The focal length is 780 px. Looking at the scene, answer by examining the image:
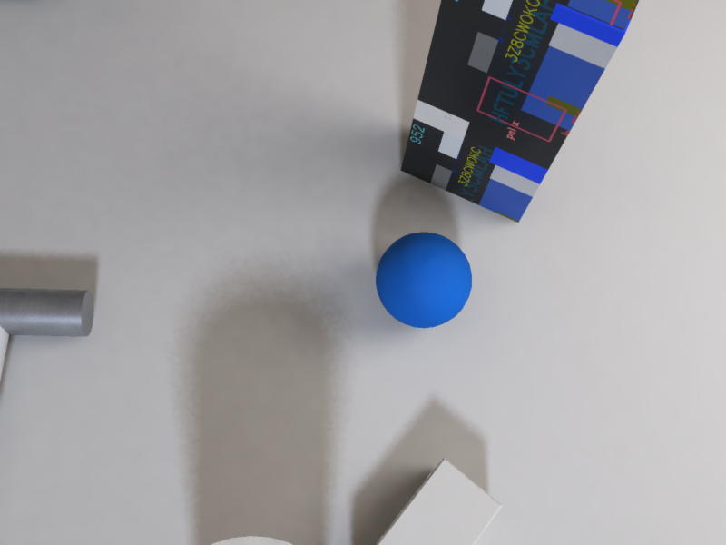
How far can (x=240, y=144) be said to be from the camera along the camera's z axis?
1.714 ft

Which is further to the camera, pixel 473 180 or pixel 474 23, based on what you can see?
pixel 473 180

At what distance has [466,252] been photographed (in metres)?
0.50

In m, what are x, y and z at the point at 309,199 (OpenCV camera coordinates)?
(-0.035, -0.048, 0.510)

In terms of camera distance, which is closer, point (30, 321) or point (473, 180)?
point (30, 321)

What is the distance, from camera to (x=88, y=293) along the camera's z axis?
1.483 feet

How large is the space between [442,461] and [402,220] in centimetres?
16.5

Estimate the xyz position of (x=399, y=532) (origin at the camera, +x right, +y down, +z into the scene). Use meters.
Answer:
(0.019, 0.133, 0.399)

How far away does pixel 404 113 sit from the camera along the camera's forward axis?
0.54m

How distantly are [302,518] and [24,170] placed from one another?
11.09 inches

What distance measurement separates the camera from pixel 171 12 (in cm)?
56.3

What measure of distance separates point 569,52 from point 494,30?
0.04 metres

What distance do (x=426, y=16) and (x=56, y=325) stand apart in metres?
0.34

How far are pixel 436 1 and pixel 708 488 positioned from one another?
38.4 cm

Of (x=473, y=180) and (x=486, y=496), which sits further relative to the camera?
(x=473, y=180)

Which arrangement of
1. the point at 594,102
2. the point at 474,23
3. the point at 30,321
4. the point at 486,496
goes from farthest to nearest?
the point at 594,102, the point at 30,321, the point at 486,496, the point at 474,23

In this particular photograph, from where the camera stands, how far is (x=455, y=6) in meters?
0.38

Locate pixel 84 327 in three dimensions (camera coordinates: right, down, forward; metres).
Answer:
(-0.159, 0.031, 0.447)

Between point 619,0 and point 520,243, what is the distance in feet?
0.61

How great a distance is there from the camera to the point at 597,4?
354mm

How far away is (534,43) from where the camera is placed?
1.237 feet

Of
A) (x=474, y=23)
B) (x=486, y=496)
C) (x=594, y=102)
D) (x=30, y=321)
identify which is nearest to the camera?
(x=474, y=23)

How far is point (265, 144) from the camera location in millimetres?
524
